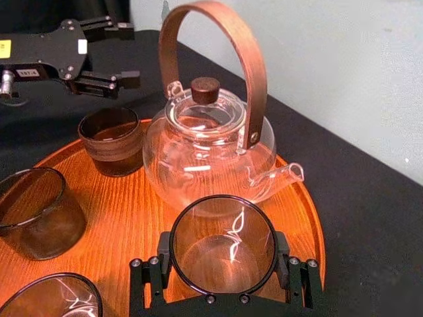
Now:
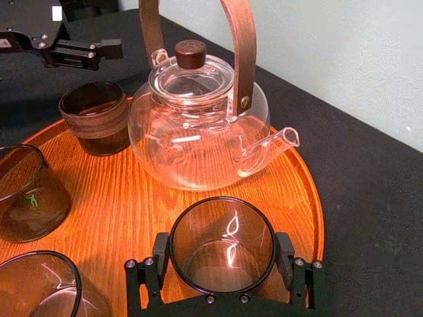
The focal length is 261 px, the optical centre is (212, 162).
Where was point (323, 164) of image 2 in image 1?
[325, 192]
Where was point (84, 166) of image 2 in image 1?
[98, 187]
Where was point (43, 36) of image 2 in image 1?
[70, 68]
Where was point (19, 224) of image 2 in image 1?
[39, 243]
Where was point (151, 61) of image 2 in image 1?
[166, 91]
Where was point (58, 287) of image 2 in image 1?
[71, 307]
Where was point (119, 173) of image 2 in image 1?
[131, 194]
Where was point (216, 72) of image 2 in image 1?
[227, 104]
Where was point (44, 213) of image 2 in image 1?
[61, 232]
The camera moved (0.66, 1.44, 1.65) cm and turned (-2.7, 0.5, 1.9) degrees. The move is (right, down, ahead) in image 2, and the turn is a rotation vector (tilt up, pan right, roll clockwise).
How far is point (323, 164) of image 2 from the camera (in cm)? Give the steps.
In image 1: (325, 192)
Lens distortion: small
Without the rotation = (325, 192) rotated by (2.7, -0.5, -1.9) degrees = (323, 176)
Disparity in y = 176 - 164 = 12 px
Pixels from centre = 176 - 162 = 14 px
Depth = (focal length * move down - pixels from centre * move ahead) / disparity = (261 * 1.44 - 14 * 1.65) / 12 = (375.84 - 23.1) / 12 = 352.74 / 12 = 29.4 cm
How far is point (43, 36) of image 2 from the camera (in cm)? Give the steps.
In image 1: (70, 68)
Lens distortion: small
Without the rotation = (70, 68) rotated by (2.7, -0.5, -1.9) degrees = (61, 58)
Disparity in y = 58 - 36 = 22 px
Pixels from centre = 58 - 162 = -104 px
Depth = (focal length * move down - pixels from centre * move ahead) / disparity = (261 * 1.44 - (-104) * 1.65) / 22 = (375.84 - (-171.6)) / 22 = 547.44 / 22 = 24.9 cm
